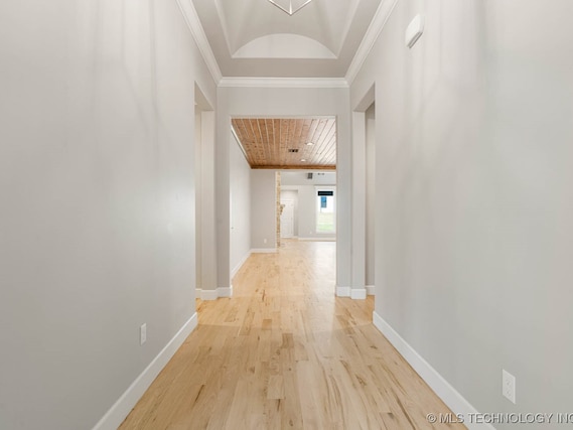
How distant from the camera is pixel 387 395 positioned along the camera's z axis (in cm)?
189

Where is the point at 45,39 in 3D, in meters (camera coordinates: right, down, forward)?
(-0.82, -0.60, 1.11)

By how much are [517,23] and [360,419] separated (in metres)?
1.90

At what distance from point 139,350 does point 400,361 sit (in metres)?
1.74

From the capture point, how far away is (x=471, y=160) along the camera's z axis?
156cm

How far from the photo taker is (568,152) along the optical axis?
105cm

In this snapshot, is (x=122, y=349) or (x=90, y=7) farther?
(x=122, y=349)

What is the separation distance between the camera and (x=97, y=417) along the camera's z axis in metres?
1.43

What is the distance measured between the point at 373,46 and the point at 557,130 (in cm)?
245

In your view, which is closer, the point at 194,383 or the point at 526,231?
the point at 526,231

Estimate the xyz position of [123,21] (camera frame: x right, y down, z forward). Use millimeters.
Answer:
(-824, -977, 1648)

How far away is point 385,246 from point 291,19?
2.43 metres

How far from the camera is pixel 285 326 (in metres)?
3.07

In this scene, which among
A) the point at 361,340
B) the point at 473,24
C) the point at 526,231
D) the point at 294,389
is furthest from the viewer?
the point at 361,340

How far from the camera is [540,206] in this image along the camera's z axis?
1.16 m

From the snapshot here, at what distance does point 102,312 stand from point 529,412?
5.83 feet

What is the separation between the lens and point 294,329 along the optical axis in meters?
2.99

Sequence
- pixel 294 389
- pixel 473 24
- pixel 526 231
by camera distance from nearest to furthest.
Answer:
1. pixel 526 231
2. pixel 473 24
3. pixel 294 389

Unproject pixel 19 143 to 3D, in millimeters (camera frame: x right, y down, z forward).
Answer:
(-819, -219, 1002)

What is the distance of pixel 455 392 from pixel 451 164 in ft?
3.91

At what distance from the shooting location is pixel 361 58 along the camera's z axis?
137 inches

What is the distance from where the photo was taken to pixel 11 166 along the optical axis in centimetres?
97

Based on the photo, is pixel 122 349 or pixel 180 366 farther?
pixel 180 366
